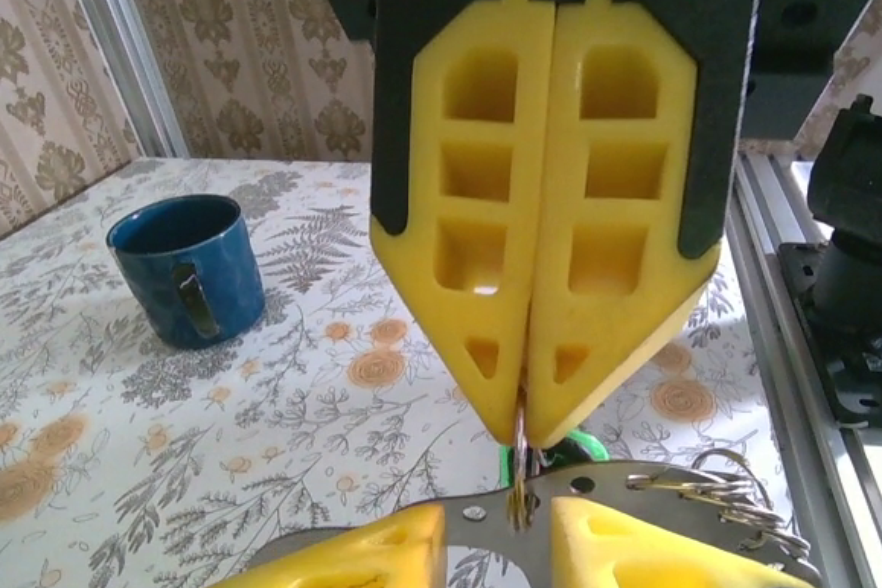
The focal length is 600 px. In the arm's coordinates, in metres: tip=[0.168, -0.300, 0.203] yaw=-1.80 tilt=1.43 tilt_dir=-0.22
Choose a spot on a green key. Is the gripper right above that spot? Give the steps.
Green key: pixel (587, 447)
Spot straight below the gripper: (502, 570)
Error right in the picture ~ 0.016 m
Error up in the picture ~ 0.019 m
Picture right, in the arm's axes = (cos(yaw), sin(yaw)) = (cos(-1.80), sin(-1.80)) = (-0.227, -0.974)
Picture up, in the arm's axes = (-sin(yaw), cos(yaw)) = (0.974, -0.227)
Move = error right * picture right + error up * picture up = 0.016 * (-0.227, -0.974) + 0.019 * (0.974, -0.227) = (0.015, -0.020) m
Target = tip + move = (0.168, -0.300) + (0.015, -0.020) = (0.183, -0.320) m
Length of the move = sqrt(0.015**2 + (-0.020)**2) = 0.025 m
Lined up (within 0.02 m)? 0.025 >= 0.02, so no
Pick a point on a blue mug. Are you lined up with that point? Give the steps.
Blue mug: pixel (185, 270)
Spot straight below the gripper: (502, 570)
Error right in the picture ~ -0.204 m
Error up in the picture ~ 0.272 m
Picture right, in the arm's axes = (cos(yaw), sin(yaw)) = (cos(-1.80), sin(-1.80)) = (-0.227, -0.974)
Picture up, in the arm's axes = (-sin(yaw), cos(yaw)) = (0.974, -0.227)
Move = error right * picture right + error up * picture up = -0.204 * (-0.227, -0.974) + 0.272 * (0.974, -0.227) = (0.311, 0.137) m
Target = tip + move = (0.168, -0.300) + (0.311, 0.137) = (0.479, -0.163) m
Length of the move = sqrt(0.311**2 + 0.137**2) = 0.340 m
Lined up (within 0.02 m)? 0.340 >= 0.02, so no
